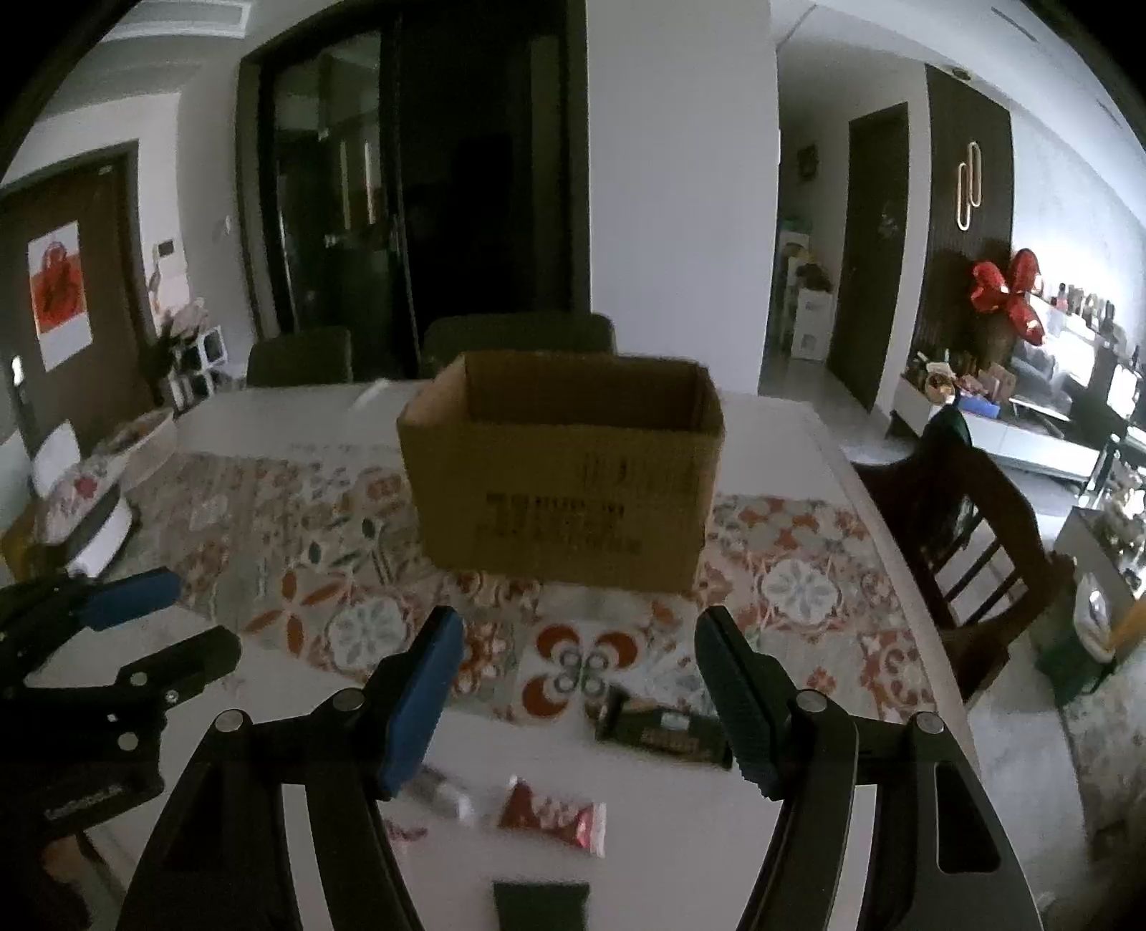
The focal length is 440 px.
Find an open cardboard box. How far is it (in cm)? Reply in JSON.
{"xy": [565, 473], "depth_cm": 29.5}
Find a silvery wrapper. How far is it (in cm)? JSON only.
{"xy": [441, 786], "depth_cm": 20.9}
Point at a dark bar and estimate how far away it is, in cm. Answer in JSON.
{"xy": [662, 730], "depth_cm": 24.8}
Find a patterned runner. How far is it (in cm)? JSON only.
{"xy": [308, 573], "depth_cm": 37.1}
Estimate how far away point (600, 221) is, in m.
1.185
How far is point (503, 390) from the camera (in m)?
0.418
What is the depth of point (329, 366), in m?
0.811
